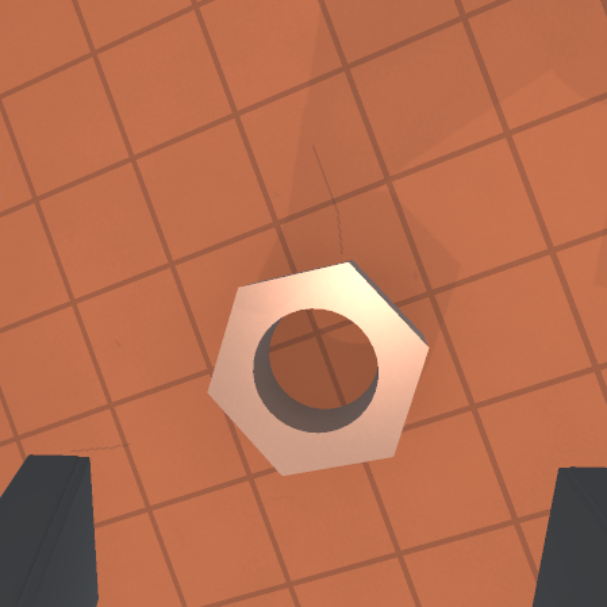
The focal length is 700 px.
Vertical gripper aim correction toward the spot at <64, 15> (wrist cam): Up.
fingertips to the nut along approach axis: 5 cm.
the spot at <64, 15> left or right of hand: Left.
